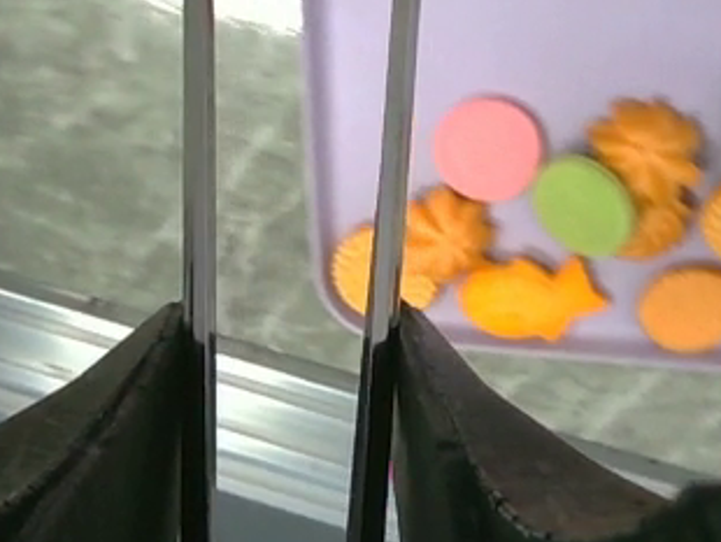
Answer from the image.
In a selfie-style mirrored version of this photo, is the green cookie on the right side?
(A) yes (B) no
(B) no
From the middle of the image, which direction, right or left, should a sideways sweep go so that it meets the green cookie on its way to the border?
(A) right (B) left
(A) right
